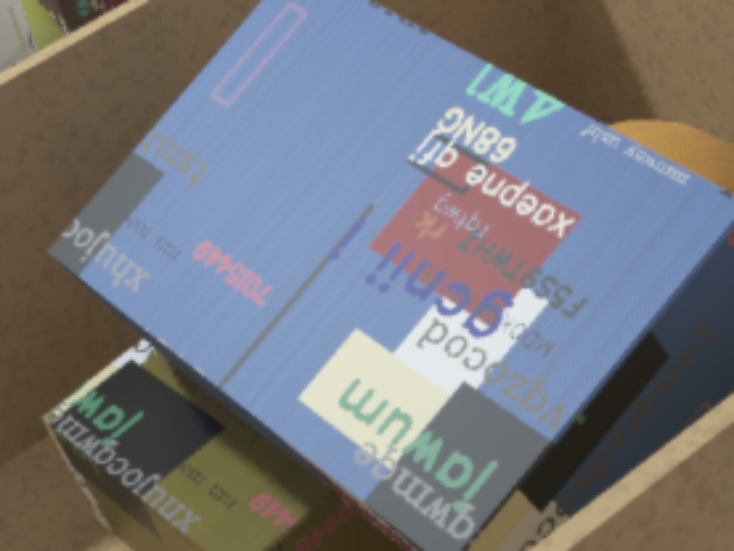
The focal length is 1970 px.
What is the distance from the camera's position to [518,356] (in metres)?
0.429

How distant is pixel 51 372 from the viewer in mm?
607

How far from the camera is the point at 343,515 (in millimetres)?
503

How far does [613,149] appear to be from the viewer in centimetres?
44.6

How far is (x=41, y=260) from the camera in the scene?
23.17 inches

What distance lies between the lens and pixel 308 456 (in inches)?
17.34

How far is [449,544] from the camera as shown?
413 millimetres
